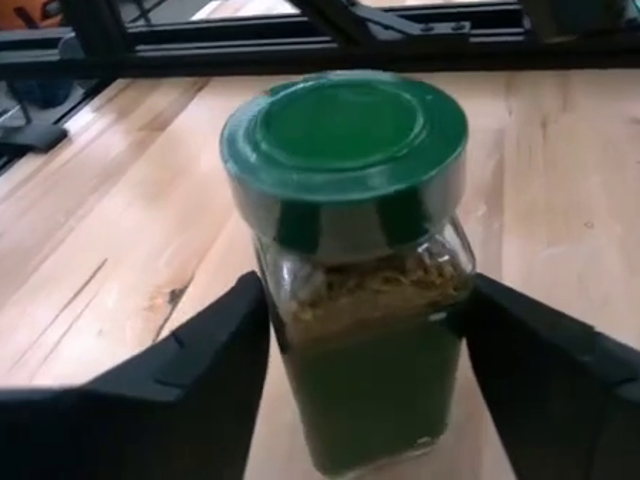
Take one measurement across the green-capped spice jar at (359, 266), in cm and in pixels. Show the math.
Real span ≈ 4.1 cm
Edges: (268, 294), (464, 236)
Span in the image = sqrt((464 - 268)^2 + (294 - 236)^2) = 204 px
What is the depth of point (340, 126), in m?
0.08
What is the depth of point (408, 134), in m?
0.08
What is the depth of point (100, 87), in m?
0.39
